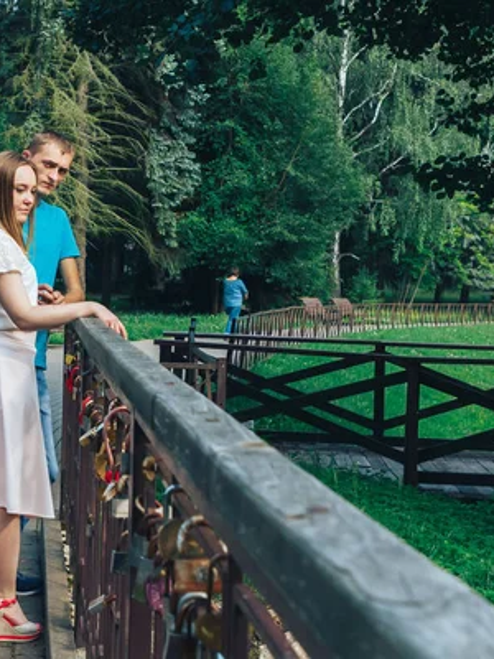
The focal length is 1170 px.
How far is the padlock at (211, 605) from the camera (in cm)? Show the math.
Endpoints: (212, 556), (209, 658)
Actual span ≈ 13.5 cm
Span in pixels = √((212 − 209)² + (658 − 556)²) = 102 px
Depth = focal length × actual span ÷ span in pixels = 1170 × 13.5 ÷ 102 = 154.9 cm
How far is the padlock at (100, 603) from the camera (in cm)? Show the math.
Endpoints: (87, 613), (115, 594)
Actual span ≈ 9.3 cm
Span in pixels = √((115 − 87)² + (613 − 594)²) = 34 px
Depth = focal length × actual span ÷ span in pixels = 1170 × 9.3 ÷ 34 = 320.0 cm
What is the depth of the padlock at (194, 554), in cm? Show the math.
Endpoints: (192, 515), (192, 592)
Actual span ≈ 11.1 cm
Span in pixels = 592 − 515 = 77 px
Depth = focal length × actual span ÷ span in pixels = 1170 × 11.1 ÷ 77 = 168.7 cm
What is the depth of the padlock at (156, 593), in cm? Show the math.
Endpoints: (163, 574), (163, 616)
Actual span ≈ 7.5 cm
Span in pixels = 616 − 574 = 42 px
Depth = focal length × actual span ÷ span in pixels = 1170 × 7.5 ÷ 42 = 208.9 cm
